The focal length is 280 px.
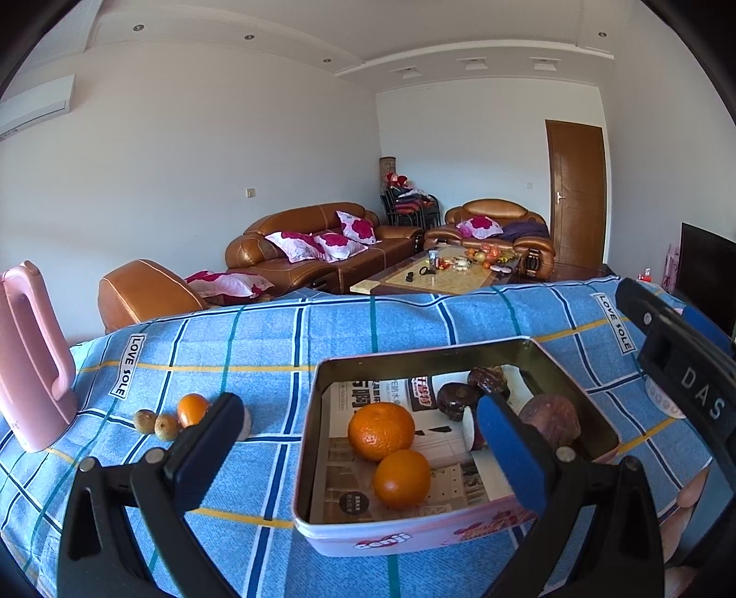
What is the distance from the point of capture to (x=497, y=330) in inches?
10.93

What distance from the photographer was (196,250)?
2.061 meters

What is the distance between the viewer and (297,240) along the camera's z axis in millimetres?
2180

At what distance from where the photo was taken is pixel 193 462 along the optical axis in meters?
0.064

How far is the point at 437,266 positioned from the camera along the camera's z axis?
1.703 metres

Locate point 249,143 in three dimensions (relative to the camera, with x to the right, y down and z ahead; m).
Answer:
(-1.072, -1.667, 2.228)

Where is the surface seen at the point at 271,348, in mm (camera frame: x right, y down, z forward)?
(-92, 36, 285)

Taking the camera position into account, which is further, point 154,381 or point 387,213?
point 387,213

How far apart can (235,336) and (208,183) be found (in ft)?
7.841

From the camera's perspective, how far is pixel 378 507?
15.0 cm

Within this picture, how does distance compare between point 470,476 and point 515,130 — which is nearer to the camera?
point 470,476

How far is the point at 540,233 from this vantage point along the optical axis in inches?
105.19

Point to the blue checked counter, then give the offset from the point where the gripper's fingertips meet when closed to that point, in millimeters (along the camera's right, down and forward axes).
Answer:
(276, 341), offset (-88, -7, 158)

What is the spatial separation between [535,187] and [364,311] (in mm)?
4095

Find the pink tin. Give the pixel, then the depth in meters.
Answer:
(414, 536), 0.107 meters

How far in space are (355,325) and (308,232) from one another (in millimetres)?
2570

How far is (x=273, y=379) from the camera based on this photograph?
0.879 feet

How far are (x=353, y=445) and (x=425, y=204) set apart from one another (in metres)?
3.903

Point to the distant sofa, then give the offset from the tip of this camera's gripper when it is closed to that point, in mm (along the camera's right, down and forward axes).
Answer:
(313, 249), offset (-373, -561, 2072)

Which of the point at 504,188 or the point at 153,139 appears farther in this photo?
the point at 504,188
